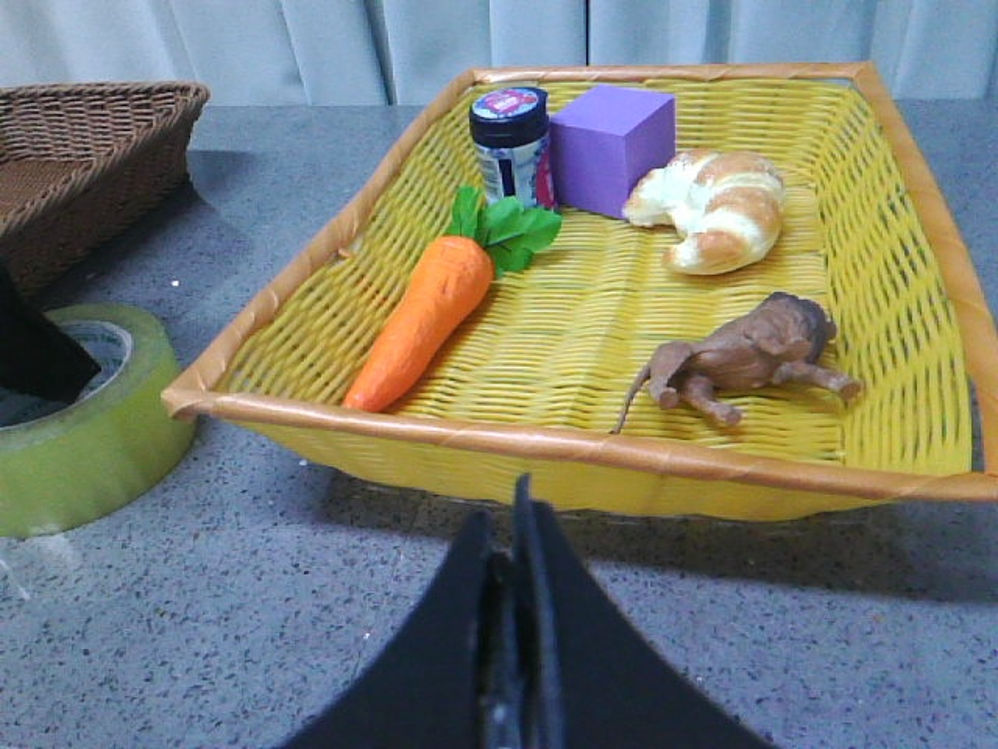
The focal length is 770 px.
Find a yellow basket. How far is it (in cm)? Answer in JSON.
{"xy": [521, 394], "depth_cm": 36.6}
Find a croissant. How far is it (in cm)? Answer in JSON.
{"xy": [722, 198], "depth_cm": 42.8}
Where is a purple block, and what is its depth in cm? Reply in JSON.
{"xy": [615, 133], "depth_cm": 45.8}
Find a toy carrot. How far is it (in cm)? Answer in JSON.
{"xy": [490, 241], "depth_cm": 44.9}
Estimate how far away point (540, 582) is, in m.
0.089
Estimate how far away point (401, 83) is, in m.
0.735
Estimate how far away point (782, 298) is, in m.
0.356
